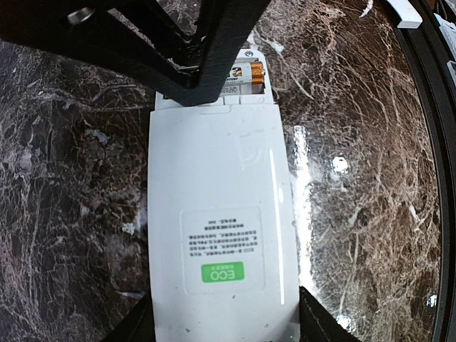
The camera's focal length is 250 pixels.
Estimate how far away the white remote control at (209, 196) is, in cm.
9.4
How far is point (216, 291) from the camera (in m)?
0.078
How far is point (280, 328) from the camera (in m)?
0.075
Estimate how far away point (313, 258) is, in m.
0.102
